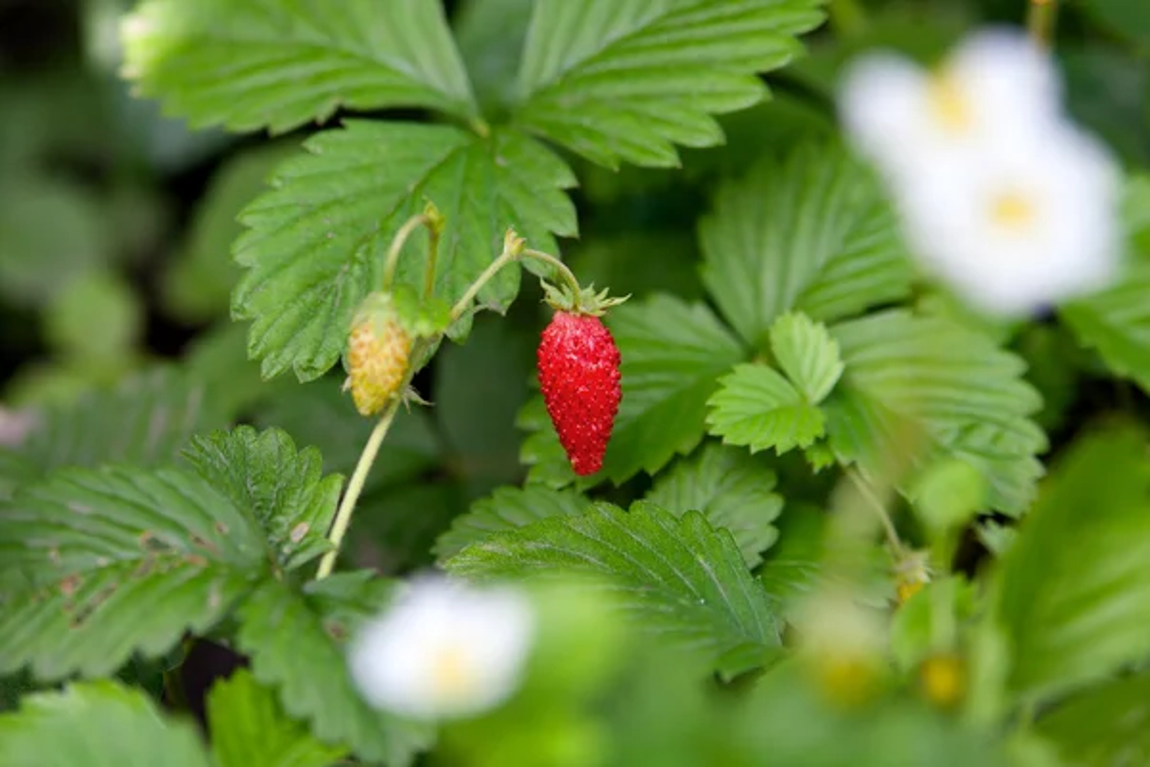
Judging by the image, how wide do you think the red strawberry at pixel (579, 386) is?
Something like 8mm.
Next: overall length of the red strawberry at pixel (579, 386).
Somewhere around 17mm.
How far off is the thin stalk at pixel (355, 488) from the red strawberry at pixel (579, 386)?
~26mm
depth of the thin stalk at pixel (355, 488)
About 205mm from the camera.
